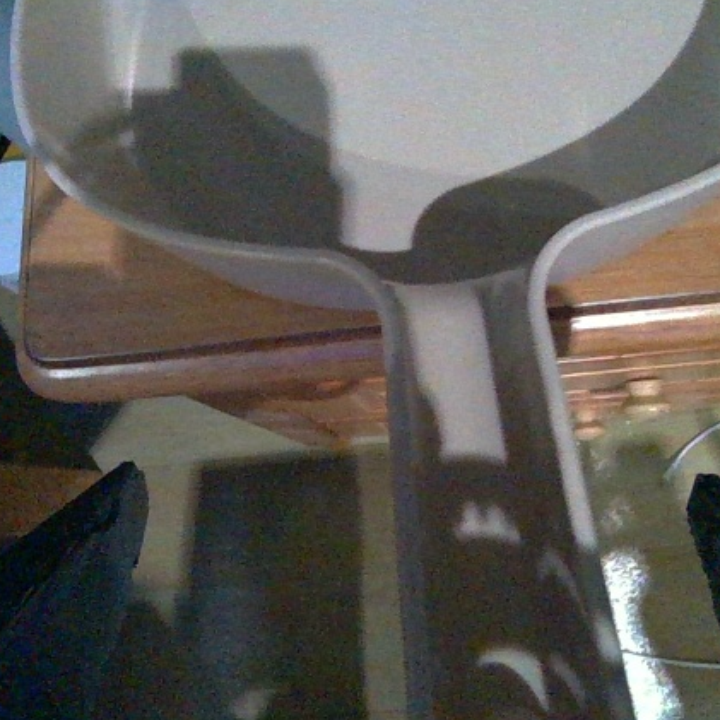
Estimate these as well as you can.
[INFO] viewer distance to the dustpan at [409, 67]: 21.9 centimetres.
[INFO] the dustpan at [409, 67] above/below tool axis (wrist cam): Up by 3.8 centimetres.
